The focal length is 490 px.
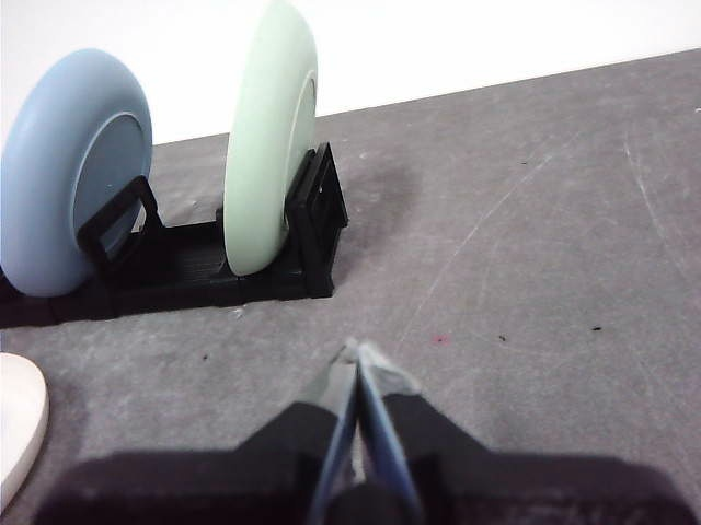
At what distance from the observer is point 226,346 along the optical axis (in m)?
0.348

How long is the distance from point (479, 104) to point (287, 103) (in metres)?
0.428

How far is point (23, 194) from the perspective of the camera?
0.308 meters

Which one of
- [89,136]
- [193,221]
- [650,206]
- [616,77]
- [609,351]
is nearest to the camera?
[609,351]

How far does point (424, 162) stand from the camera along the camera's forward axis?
0.543m

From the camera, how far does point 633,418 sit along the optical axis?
0.239 m

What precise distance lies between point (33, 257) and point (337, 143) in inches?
15.68

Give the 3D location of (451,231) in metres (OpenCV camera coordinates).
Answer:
(0.078, -0.025, 0.413)

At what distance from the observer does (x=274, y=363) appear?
0.323 m

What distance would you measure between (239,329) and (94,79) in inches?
8.00

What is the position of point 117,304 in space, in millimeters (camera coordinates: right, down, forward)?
(-195, 35, 401)

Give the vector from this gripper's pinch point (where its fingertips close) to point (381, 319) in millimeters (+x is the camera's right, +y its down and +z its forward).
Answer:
(16, 15, 203)

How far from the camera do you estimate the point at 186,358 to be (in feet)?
1.130

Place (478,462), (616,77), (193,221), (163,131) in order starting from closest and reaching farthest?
(478,462), (193,221), (616,77), (163,131)

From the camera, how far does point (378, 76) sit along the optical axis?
73.8 centimetres

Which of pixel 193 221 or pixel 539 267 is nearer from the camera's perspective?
pixel 539 267

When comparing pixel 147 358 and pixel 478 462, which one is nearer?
pixel 478 462

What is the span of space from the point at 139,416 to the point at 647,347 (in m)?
0.300

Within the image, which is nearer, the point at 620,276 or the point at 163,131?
the point at 620,276

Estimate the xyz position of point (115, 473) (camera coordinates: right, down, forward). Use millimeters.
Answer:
(-27, 23, 54)

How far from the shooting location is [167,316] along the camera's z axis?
0.394 m

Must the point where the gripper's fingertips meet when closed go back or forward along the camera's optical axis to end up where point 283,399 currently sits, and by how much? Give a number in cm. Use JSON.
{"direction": "forward", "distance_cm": 16.2}

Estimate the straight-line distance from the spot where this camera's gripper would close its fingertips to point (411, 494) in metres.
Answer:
0.063

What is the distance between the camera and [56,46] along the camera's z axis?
0.755 m

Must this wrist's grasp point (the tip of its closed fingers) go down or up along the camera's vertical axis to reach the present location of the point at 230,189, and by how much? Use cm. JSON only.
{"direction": "up", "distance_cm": 6.7}

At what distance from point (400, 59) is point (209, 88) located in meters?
0.298

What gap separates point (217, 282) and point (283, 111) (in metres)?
0.148
